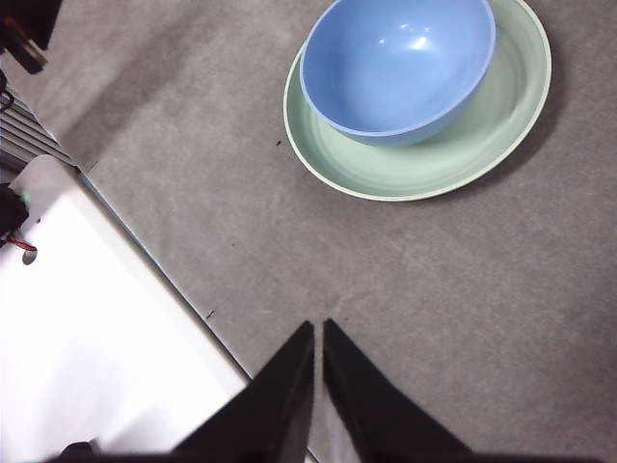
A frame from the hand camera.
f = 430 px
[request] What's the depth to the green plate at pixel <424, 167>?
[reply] approximately 32.6 centimeters
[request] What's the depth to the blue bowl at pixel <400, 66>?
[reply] approximately 34.9 centimeters
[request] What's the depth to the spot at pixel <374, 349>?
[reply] approximately 30.1 centimeters
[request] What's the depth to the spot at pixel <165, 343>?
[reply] approximately 35.6 centimeters
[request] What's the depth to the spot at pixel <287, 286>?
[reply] approximately 33.8 centimeters
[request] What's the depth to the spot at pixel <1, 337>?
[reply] approximately 41.9 centimeters
